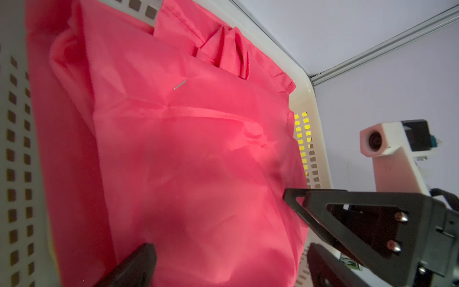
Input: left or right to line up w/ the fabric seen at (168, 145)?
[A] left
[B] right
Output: A
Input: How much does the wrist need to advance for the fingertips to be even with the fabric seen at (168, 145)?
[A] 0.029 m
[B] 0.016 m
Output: A
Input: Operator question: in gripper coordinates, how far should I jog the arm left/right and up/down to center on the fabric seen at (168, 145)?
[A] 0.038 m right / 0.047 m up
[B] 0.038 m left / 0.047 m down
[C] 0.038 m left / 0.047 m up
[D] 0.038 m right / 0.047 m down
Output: C
